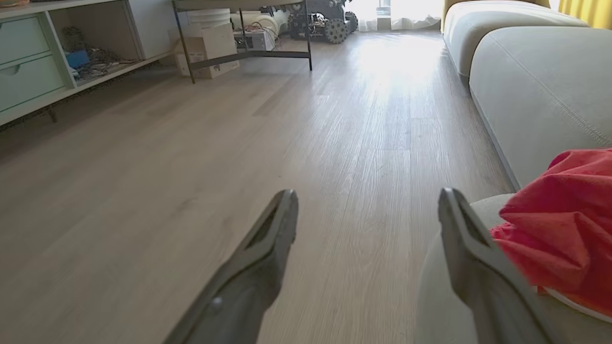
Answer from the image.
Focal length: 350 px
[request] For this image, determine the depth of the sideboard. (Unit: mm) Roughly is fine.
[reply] 1481 mm, roughly.
